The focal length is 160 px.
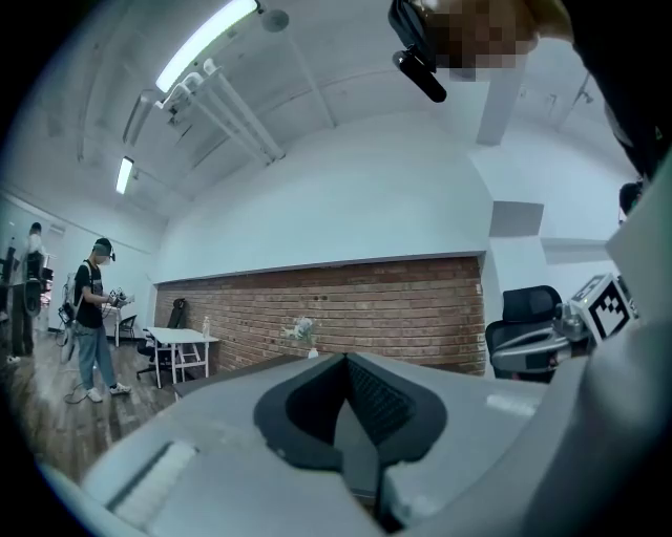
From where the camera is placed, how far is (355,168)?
114.5cm

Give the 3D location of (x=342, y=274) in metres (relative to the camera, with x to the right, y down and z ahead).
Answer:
(0.029, 0.024, 1.116)

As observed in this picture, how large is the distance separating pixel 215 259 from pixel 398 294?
182.5 centimetres

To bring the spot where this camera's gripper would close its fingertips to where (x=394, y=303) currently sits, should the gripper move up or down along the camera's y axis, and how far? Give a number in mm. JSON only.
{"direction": "down", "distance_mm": 154}

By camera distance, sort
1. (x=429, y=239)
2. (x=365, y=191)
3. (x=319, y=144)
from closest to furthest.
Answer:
(x=429, y=239)
(x=365, y=191)
(x=319, y=144)

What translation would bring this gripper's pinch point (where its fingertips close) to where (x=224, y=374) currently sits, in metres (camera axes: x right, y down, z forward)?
(-0.573, 0.462, 0.487)

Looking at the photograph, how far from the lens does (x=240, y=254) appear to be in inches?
52.87

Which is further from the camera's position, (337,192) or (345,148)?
(345,148)

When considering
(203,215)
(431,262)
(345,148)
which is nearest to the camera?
(431,262)

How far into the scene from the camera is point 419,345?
84.5cm

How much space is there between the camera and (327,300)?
110.9cm

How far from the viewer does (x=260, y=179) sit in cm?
155.5

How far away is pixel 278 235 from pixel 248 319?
81.5 cm

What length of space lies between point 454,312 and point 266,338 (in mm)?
1394

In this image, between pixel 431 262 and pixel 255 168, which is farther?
pixel 255 168

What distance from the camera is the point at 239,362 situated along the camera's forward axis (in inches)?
48.48

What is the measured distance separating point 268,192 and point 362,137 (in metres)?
1.064

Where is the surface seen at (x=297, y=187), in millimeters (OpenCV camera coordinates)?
(-370, -756, 1306)

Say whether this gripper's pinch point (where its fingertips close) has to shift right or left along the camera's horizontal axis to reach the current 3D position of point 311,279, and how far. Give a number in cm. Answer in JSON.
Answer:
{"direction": "left", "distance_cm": 21.6}

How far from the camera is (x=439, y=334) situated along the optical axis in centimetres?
82.3

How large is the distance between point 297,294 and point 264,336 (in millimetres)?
484

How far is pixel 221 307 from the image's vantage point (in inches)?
58.14

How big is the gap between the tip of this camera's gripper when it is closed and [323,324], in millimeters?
1022

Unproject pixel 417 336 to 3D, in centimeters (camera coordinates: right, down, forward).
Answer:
(47.6, 39.7, 86.4)

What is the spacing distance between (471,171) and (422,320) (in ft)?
3.595

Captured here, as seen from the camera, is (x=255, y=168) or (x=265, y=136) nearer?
(x=265, y=136)

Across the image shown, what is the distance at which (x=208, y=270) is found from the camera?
4.926 feet
